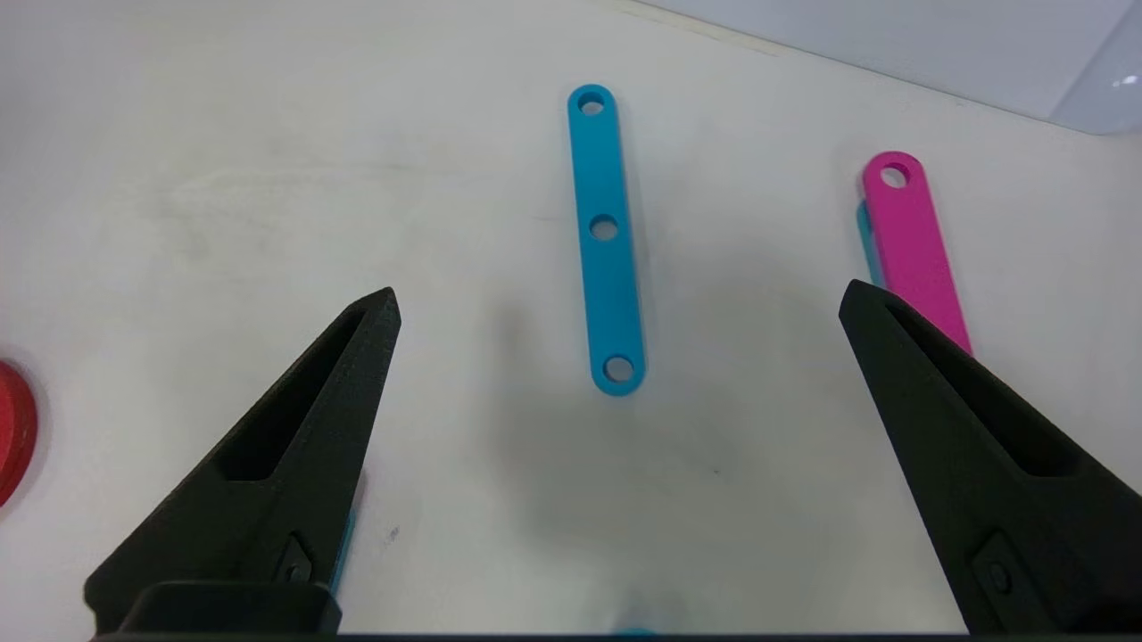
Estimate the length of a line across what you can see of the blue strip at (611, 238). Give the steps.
True size ≈ 1.7 cm
Endpoints: (580, 242), (630, 237)
Size in the image = sqrt((630 - 580)^2 + (242 - 237)^2) = 50 px
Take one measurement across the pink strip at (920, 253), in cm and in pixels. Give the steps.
True size ≈ 2.1 cm
Endpoints: (881, 264), (943, 248)
Size in the image = sqrt((943 - 881)^2 + (264 - 248)^2) = 64 px
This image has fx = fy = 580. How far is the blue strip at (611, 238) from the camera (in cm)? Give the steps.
Distance = focal length * true size / size in the image = 580 * 1.7 / 50 = 19.7 cm
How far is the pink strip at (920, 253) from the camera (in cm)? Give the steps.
Distance = focal length * true size / size in the image = 580 * 2.1 / 64 = 19.0 cm
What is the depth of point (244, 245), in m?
0.218
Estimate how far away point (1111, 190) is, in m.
0.205
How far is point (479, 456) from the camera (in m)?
0.191
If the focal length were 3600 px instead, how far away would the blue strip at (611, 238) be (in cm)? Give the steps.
Distance = focal length * true size / size in the image = 3600 * 1.7 / 50 = 122.4 cm
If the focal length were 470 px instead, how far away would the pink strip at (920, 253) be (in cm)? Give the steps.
Distance = focal length * true size / size in the image = 470 * 2.1 / 64 = 15.4 cm
